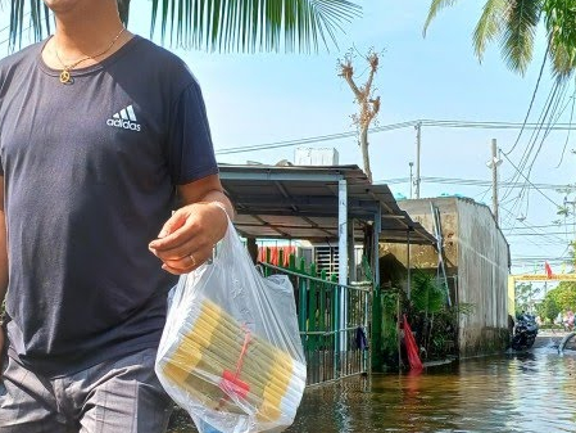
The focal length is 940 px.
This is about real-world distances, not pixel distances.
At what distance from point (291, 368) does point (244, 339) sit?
0.19 meters

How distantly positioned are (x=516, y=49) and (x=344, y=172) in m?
9.83

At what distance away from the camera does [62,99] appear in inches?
86.4

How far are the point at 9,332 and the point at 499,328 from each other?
3298cm

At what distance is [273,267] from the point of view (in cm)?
1066

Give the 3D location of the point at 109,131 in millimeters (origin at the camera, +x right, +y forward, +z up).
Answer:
(-406, 2121, 191)

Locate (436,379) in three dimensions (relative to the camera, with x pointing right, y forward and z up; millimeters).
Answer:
(2445, 15740, -2713)

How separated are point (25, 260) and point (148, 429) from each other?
0.50m

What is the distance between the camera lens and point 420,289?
22265 mm

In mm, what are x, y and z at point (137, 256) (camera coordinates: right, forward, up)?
(-349, 2159, -93)

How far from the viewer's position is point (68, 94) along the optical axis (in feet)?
7.22

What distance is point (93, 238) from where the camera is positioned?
2.11 meters

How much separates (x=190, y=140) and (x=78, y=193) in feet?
0.96

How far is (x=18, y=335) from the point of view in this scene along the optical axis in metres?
2.21

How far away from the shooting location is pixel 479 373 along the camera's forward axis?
712 inches

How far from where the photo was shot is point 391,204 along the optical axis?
1648cm

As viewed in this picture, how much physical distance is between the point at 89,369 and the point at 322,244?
817 inches

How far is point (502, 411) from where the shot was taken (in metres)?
9.81
